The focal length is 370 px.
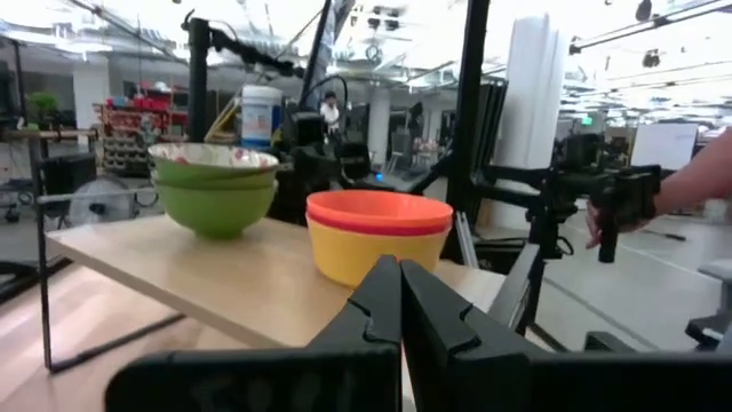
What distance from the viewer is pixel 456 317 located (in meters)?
0.07

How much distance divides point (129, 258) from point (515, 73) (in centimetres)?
449.1

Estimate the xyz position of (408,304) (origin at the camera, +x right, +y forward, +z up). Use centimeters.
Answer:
(0.9, 8.5, -2.2)

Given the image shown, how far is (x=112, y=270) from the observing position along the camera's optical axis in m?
0.29

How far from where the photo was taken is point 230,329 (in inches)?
8.92

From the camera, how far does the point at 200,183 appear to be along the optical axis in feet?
1.08

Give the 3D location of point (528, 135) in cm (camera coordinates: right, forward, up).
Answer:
(179.5, 415.0, 83.0)

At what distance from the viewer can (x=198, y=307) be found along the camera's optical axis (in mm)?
240

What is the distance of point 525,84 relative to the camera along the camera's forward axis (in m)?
4.07

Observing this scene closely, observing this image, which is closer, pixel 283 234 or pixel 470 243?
pixel 283 234

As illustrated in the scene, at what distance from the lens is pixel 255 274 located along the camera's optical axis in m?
0.30

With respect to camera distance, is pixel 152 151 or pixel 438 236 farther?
pixel 152 151

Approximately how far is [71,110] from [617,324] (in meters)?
5.38

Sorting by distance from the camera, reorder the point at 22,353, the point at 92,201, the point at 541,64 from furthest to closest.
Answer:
the point at 541,64, the point at 92,201, the point at 22,353

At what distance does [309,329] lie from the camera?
0.736 ft

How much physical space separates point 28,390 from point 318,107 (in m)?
0.46

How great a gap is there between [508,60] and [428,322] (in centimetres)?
466.7

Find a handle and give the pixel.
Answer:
(609, 243)
